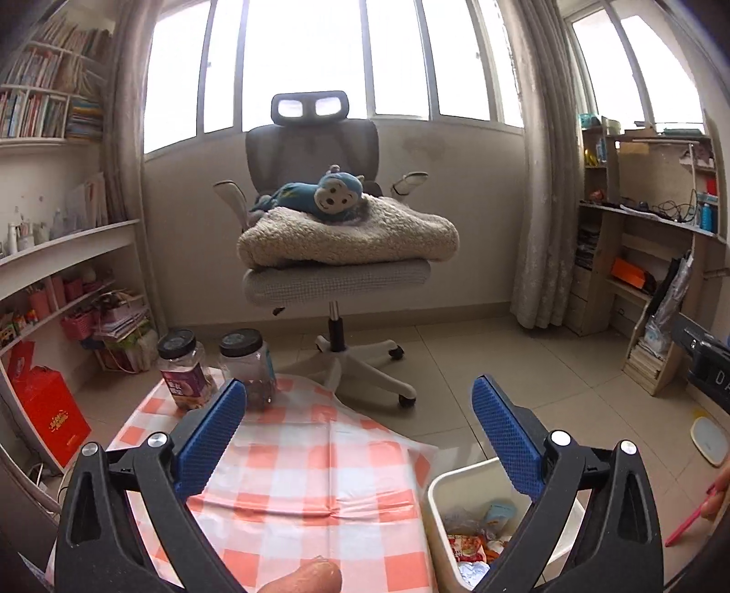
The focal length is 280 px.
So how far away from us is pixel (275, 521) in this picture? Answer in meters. around 0.300 meters
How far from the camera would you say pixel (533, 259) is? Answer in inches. around 45.0 inches
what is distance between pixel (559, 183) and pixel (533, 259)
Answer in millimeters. around 398 millimeters
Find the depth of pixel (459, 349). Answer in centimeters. around 121.4 centimeters
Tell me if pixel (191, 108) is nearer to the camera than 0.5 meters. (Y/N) N
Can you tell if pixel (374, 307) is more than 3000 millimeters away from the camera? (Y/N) N
